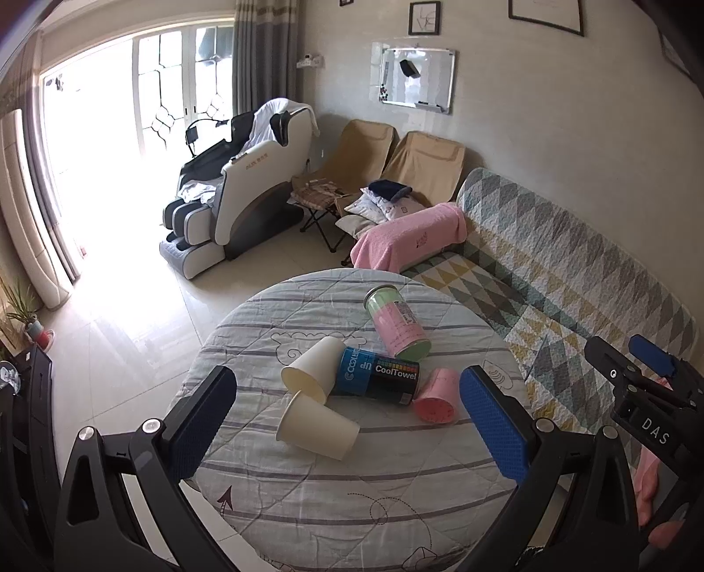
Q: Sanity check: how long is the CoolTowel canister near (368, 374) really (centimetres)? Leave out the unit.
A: 10.5
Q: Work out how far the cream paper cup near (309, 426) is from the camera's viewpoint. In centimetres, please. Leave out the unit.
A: 27.7
